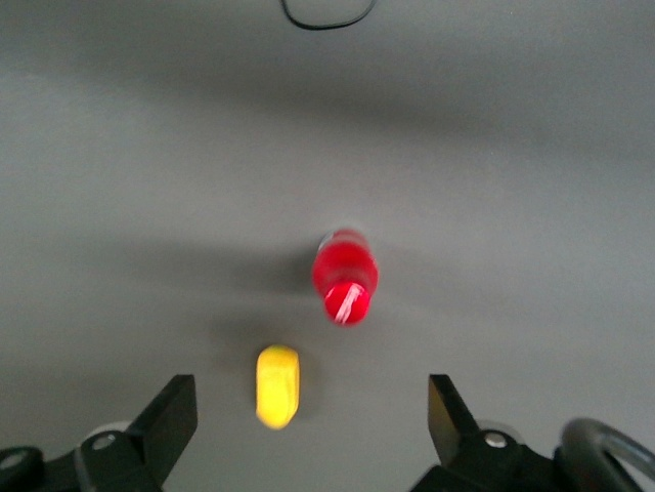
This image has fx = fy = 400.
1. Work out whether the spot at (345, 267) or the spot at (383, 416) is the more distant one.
the spot at (383, 416)
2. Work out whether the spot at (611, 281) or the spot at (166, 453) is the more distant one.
the spot at (611, 281)
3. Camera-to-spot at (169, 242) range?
approx. 403 mm
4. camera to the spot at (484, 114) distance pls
approx. 389 mm
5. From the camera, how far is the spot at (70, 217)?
approx. 398 mm
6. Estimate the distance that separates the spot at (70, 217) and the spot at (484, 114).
approx. 430 mm
